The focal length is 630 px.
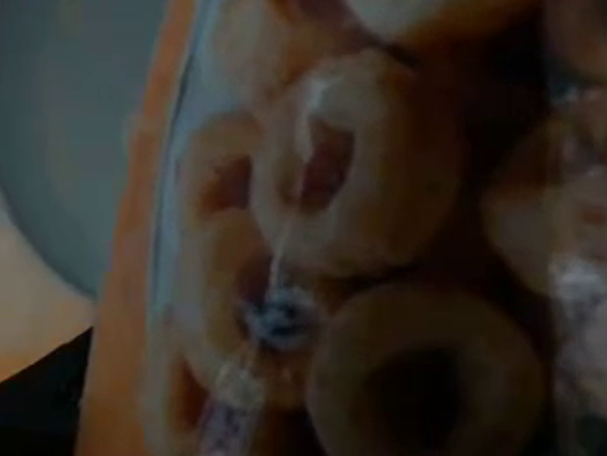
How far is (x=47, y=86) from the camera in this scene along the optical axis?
1.007 ft

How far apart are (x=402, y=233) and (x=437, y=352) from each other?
11mm

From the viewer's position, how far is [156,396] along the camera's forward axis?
62mm

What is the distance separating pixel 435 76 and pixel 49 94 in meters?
0.295

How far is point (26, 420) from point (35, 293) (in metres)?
0.308

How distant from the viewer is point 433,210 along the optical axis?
56 millimetres

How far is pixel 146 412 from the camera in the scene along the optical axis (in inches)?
2.43

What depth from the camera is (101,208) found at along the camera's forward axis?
0.337 m

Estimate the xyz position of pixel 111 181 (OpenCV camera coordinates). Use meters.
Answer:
(-0.105, -0.025, 0.337)

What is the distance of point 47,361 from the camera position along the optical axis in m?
0.070

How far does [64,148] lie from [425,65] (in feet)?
0.978

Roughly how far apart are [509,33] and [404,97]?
0.42 inches

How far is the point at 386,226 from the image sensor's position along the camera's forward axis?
0.056m

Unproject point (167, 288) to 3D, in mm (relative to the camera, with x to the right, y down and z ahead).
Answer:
(-14, 6, 64)

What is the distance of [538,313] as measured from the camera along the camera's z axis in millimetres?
55

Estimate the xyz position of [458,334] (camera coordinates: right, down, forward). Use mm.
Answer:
(13, 9, 56)

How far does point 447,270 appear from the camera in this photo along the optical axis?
0.184 feet
